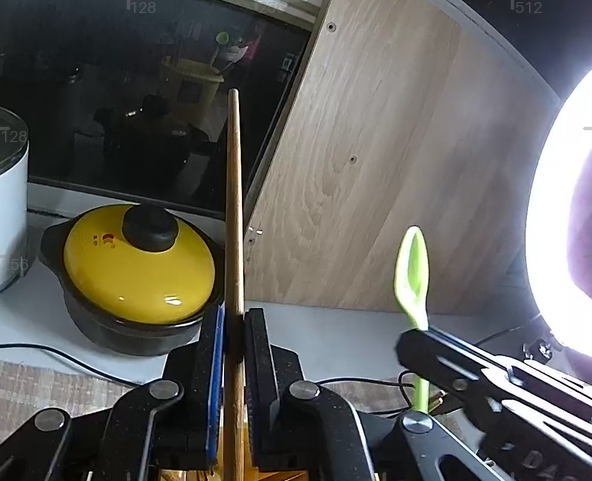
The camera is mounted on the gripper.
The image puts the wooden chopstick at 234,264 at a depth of 128 mm.
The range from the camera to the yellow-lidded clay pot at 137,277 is 275 mm.
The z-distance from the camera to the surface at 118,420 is 62 mm.
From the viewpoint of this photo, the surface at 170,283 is 292 mm away.
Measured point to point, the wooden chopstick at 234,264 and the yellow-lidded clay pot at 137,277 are 182 mm apart.
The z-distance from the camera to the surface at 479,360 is 137 mm.
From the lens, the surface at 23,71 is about 306 mm away.
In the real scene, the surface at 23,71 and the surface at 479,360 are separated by 490 mm, point to point.
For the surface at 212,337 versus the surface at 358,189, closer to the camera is the surface at 212,337.
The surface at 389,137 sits 395 mm from the camera.
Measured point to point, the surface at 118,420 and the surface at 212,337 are 38 mm apart.
